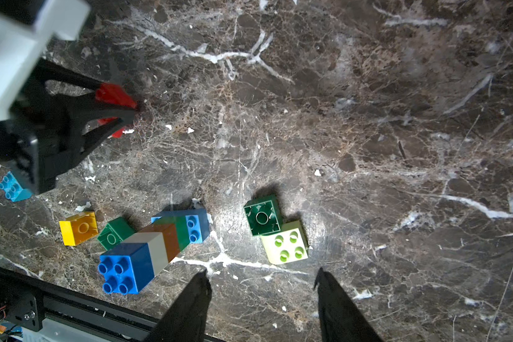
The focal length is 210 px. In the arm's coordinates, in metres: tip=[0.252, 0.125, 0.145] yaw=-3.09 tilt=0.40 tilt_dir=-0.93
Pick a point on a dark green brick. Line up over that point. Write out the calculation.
Dark green brick: pixel (262, 209)
Spot straight below the gripper: (290, 193)
Gap right in the image ~ -0.028 m
Gap up in the image ~ -0.013 m
Image right, in the arm's axes = (cos(yaw), sin(yaw)) = (cos(-3.09), sin(-3.09)) = (-0.999, -0.052)
Image up, in the arm's axes = (-sin(yaw), cos(yaw)) = (0.052, -0.999)
Move = gap right * image right + gap up * image up = -0.028 * (-0.999, -0.052) + (-0.013) * (0.052, -0.999) = (0.027, 0.014) m
Goal = tip + move = (0.252, 0.125) + (0.027, 0.014) = (0.279, 0.139) m
Distance to move = sqrt(0.027**2 + 0.014**2) = 0.030 m
Lined up before the move (within 0.02 m)? 0.030 >= 0.02, so no
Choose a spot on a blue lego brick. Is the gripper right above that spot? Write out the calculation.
Blue lego brick: pixel (125, 267)
Spot straight below the gripper: (290, 193)
Gap right in the image ~ -0.120 m
Gap up in the image ~ -0.038 m
Image right, in the arm's axes = (cos(yaw), sin(yaw)) = (cos(-3.09), sin(-3.09)) = (-0.999, -0.052)
Image up, in the arm's axes = (-sin(yaw), cos(yaw)) = (0.052, -0.999)
Move = gap right * image right + gap up * image up = -0.120 * (-0.999, -0.052) + (-0.038) * (0.052, -0.999) = (0.118, 0.044) m
Goal = tip + move = (0.252, 0.125) + (0.118, 0.044) = (0.370, 0.169) m
Distance to move = sqrt(0.118**2 + 0.044**2) = 0.126 m
Lined up (within 0.02 m)? 0.126 >= 0.02, so no
